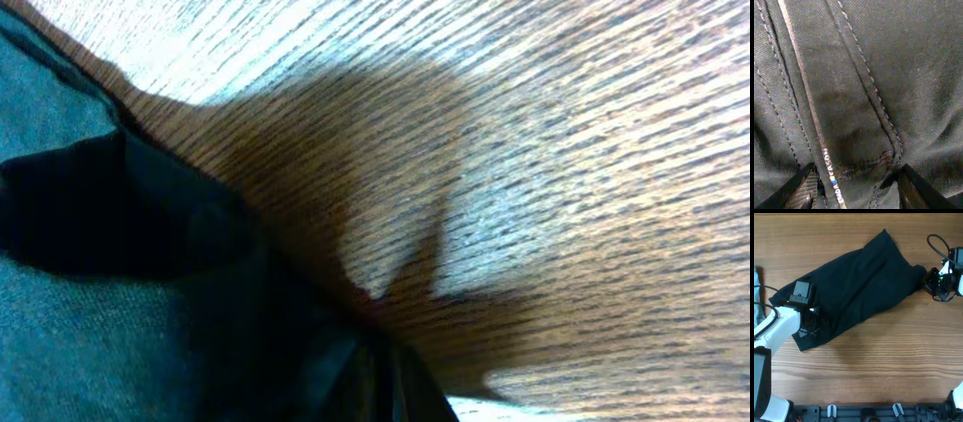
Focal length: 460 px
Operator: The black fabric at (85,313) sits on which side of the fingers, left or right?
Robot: left
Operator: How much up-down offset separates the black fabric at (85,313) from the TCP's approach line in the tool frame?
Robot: 2.6 cm up
